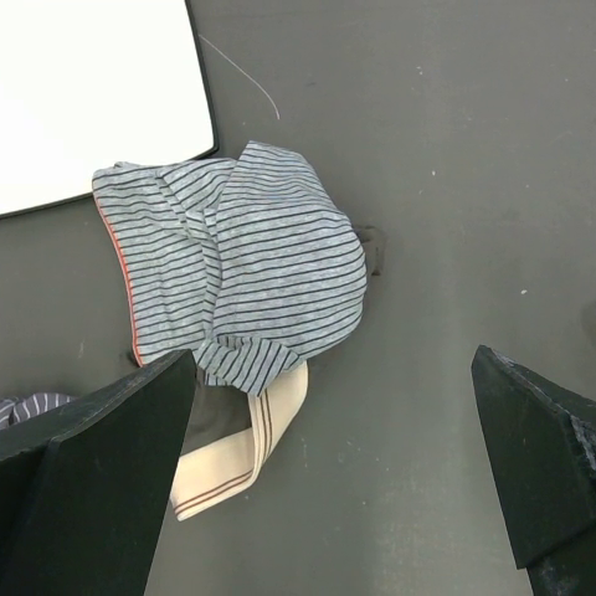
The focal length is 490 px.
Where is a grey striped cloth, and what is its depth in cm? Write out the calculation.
Pixel: (242, 261)
Endpoints: (212, 159), (269, 381)
Apparent size = sqrt((269 - 212)^2 + (381 - 159)^2) = 229 px
Physical size: about 15.0 cm
Depth = focal length * physical size / apparent size = 490 * 15.0 / 229 = 32.1 cm
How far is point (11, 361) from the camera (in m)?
0.346
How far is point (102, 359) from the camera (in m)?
0.339
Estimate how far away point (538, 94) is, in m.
0.363
